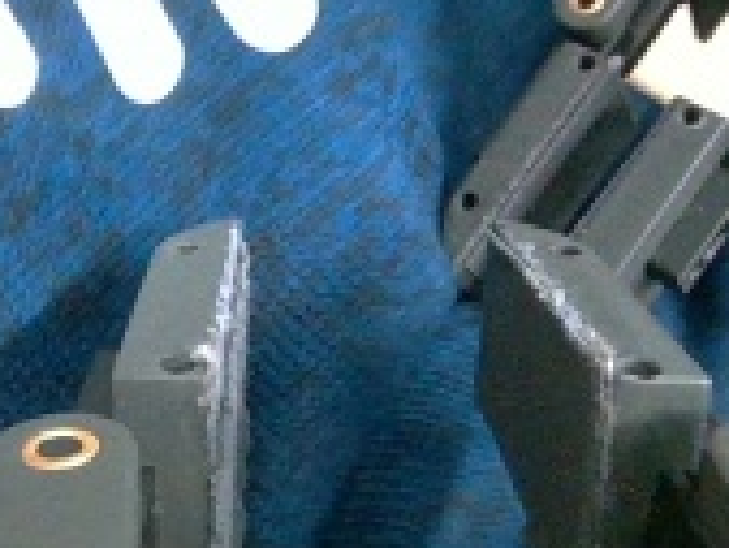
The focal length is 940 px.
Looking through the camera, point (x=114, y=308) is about 11.2 centimetres away.
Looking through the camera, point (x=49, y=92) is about 12.6 centimetres away.
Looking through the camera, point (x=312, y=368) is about 13.8 centimetres away.
